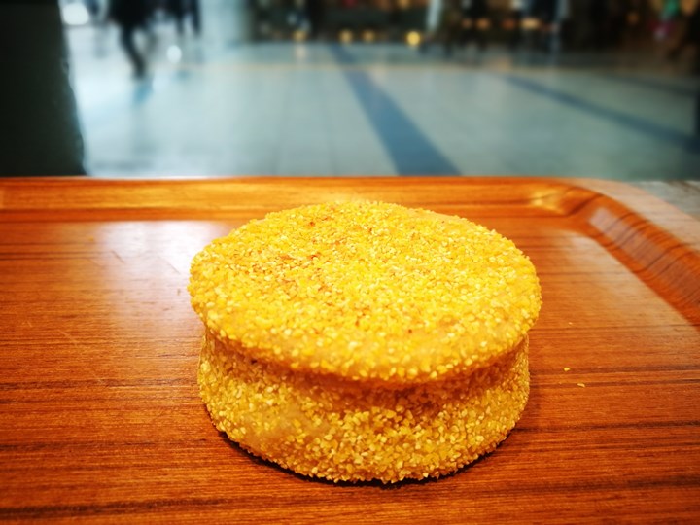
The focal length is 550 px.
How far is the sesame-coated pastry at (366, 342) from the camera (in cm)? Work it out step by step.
Opposite edges: (191, 304), (541, 304)
Real span ≈ 9.7 cm
Span in the image = 541 - 191 = 350 px
Distance = focal length * real span / span in the image = 550 * 9.7 / 350 = 15.2 cm
